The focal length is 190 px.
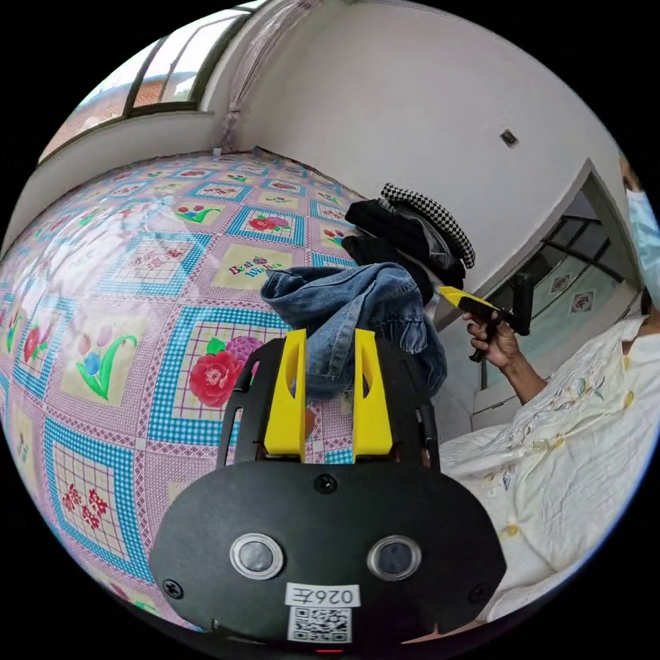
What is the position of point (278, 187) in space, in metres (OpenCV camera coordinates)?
(-0.288, -0.802, 0.843)

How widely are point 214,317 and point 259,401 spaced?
324mm

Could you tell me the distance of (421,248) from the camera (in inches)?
28.20

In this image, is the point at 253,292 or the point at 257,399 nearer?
the point at 257,399

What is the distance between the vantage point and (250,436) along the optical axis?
0.06 meters

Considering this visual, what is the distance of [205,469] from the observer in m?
0.19

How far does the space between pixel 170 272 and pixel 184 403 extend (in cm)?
30.0

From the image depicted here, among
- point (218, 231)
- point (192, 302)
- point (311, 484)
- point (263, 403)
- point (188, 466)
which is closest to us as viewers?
point (311, 484)

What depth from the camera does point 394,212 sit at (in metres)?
0.72

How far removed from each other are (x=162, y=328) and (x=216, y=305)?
11.7cm

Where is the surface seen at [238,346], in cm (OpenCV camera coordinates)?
(-16.6, 1.9, 32.2)

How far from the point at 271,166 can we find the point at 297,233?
3.598 ft

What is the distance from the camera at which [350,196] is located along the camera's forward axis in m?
1.24

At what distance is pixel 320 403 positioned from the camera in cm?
32.8

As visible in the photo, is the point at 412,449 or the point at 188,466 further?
the point at 188,466

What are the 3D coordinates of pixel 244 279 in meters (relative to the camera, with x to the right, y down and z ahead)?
(-0.203, -0.131, 0.412)

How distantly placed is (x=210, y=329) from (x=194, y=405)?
0.14 m

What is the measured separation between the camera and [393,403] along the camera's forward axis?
78mm

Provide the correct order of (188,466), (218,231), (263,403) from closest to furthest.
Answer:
(263,403), (188,466), (218,231)

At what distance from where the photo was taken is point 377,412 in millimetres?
75

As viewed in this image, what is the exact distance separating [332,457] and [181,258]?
0.54m

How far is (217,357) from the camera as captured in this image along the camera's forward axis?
0.966 feet
